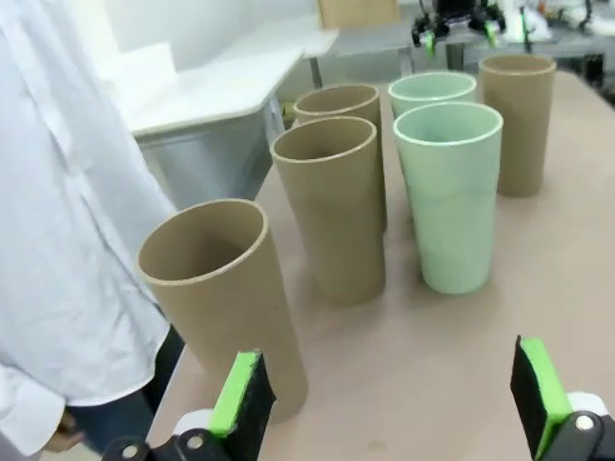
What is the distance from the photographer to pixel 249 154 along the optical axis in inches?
113.64

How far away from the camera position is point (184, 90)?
4.488ft

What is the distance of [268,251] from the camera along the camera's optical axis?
265 millimetres

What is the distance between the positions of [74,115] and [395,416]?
1.558 feet

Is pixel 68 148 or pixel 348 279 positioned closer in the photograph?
pixel 348 279

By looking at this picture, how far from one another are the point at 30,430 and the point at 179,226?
372 mm

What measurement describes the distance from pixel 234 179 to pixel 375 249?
229.2 centimetres

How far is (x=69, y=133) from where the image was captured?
1.578 feet

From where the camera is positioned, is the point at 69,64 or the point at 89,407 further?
the point at 89,407

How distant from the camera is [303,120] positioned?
0.423 m

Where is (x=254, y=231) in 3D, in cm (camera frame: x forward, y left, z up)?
(28.7, 3.3, 0.0)

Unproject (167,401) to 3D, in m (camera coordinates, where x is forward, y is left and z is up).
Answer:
(0.367, 0.124, -0.149)

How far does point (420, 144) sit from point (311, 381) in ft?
0.674

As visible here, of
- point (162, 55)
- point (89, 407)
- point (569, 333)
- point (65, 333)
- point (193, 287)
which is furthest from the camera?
point (162, 55)

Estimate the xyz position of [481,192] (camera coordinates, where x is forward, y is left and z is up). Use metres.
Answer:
(0.333, -0.134, 0.029)

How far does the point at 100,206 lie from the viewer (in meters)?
0.534

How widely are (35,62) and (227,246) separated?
343 millimetres

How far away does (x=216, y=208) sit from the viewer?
0.302 meters

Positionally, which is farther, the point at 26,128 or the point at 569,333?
the point at 26,128

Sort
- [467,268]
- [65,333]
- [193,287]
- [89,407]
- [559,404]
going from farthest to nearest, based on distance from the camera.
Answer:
[89,407], [65,333], [467,268], [193,287], [559,404]

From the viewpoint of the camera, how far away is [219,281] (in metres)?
0.239

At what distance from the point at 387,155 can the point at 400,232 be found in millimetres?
195

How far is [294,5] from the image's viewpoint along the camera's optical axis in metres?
3.268
